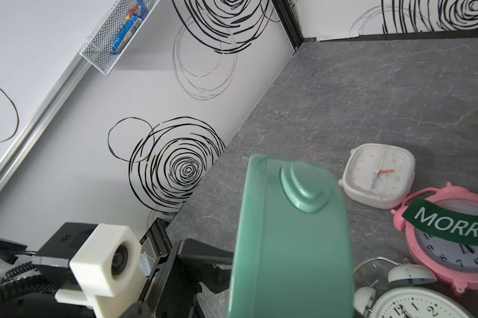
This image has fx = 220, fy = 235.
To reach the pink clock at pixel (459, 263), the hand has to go right.
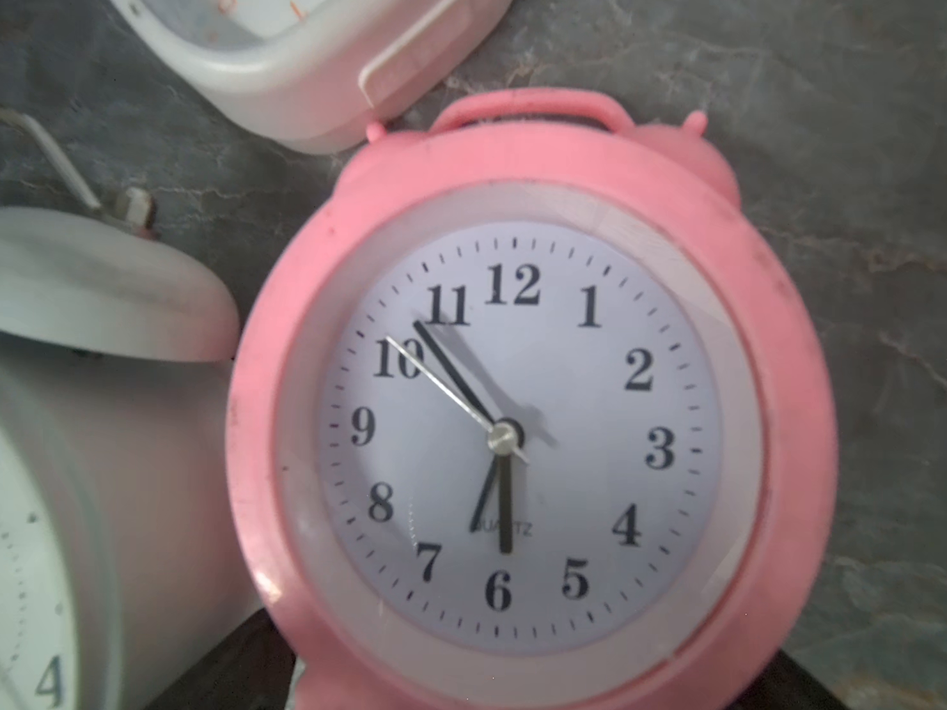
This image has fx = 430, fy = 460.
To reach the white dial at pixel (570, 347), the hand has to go right.
